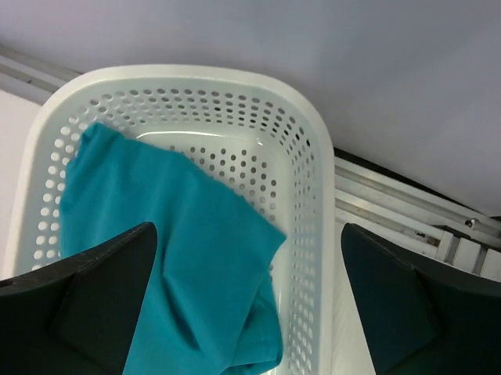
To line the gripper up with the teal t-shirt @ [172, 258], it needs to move 6 centimetres to the left.
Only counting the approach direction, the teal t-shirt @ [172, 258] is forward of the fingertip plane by 5 centimetres.
